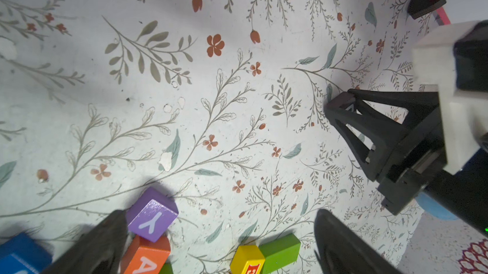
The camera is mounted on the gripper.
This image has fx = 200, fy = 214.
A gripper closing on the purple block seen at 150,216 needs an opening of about 3 cm.
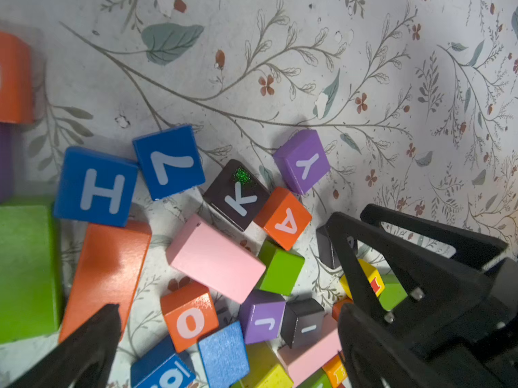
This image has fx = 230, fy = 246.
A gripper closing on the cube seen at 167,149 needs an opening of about 3 cm.
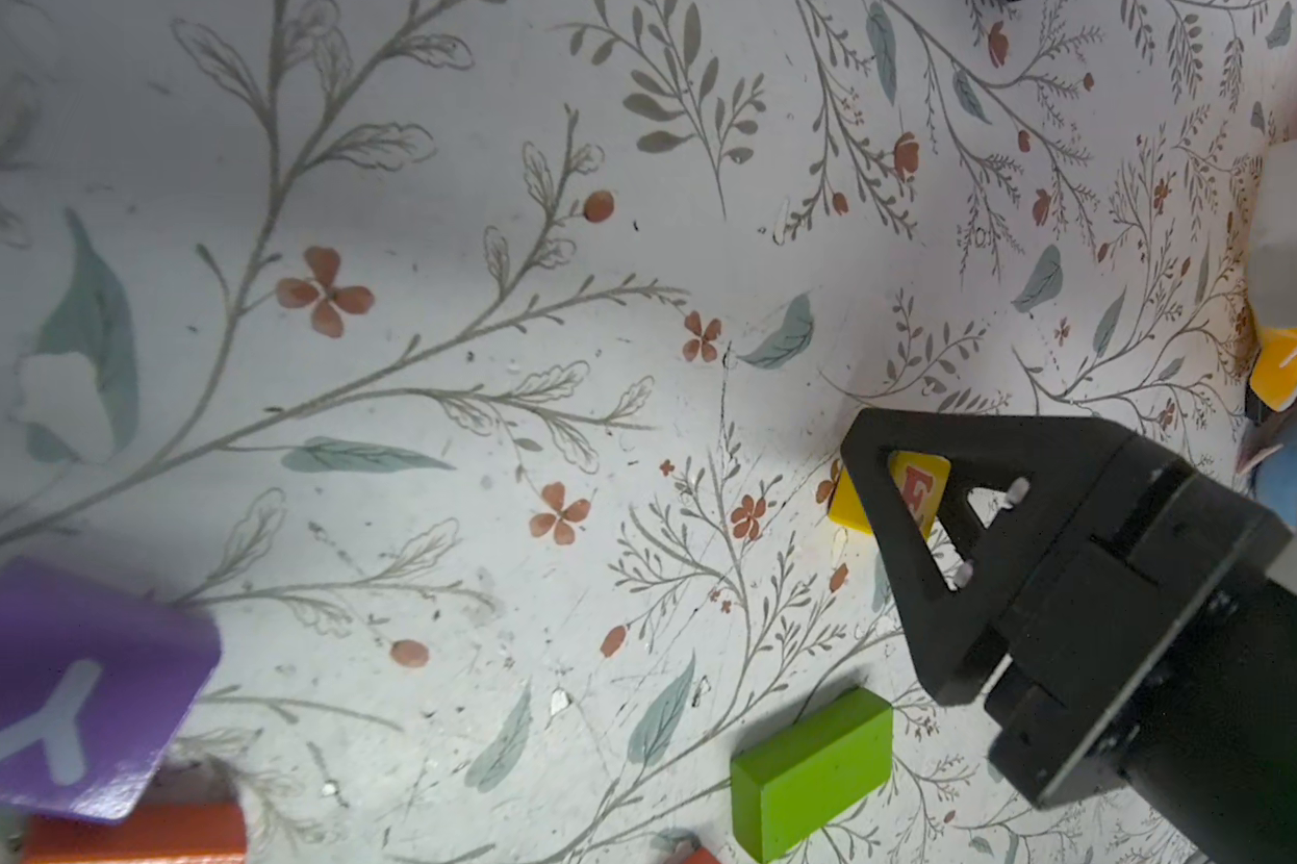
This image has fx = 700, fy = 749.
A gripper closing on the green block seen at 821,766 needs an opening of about 3 cm.
